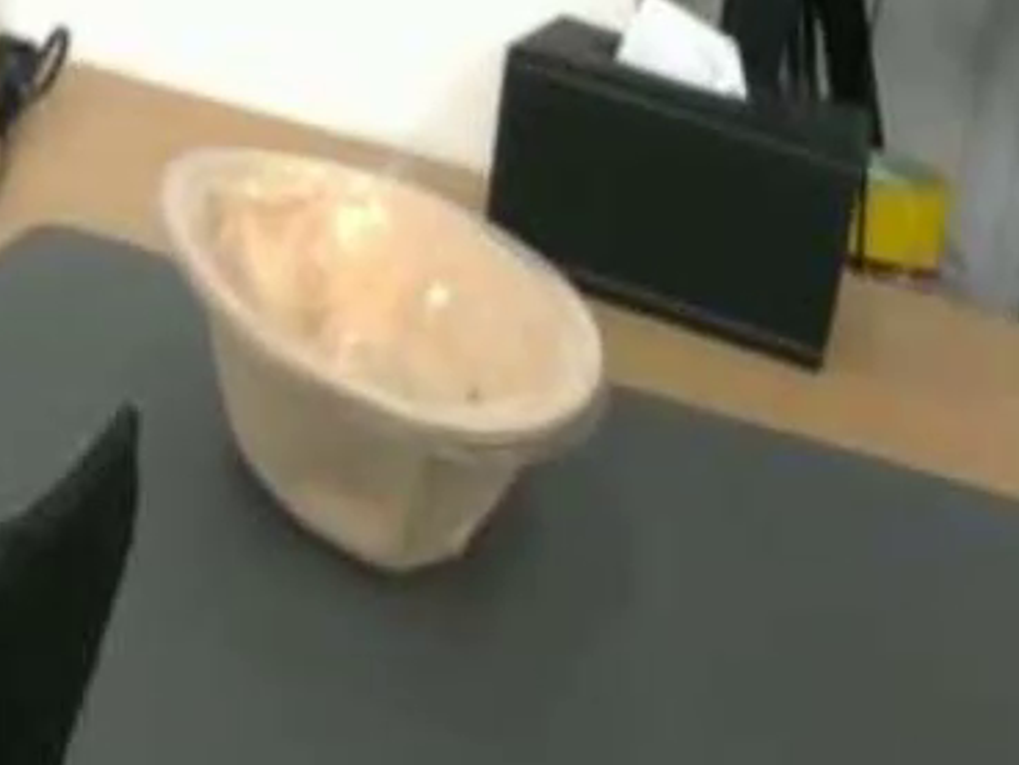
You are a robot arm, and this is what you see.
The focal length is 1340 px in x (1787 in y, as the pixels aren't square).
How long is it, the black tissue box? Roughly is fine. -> 19 centimeters
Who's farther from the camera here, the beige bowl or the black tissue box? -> the black tissue box
